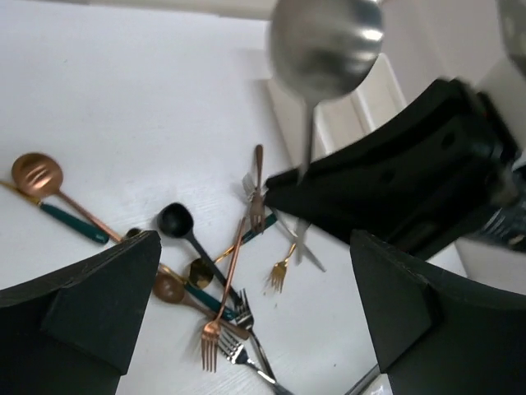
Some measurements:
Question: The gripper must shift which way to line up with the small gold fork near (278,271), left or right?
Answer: right

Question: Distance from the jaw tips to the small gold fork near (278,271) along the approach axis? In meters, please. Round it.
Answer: 0.15 meters

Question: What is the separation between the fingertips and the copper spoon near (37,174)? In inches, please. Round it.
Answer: 13 inches

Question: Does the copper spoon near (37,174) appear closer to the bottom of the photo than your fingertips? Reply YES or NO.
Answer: NO

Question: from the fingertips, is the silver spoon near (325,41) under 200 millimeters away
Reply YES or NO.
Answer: YES

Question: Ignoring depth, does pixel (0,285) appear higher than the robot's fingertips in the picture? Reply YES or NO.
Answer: NO

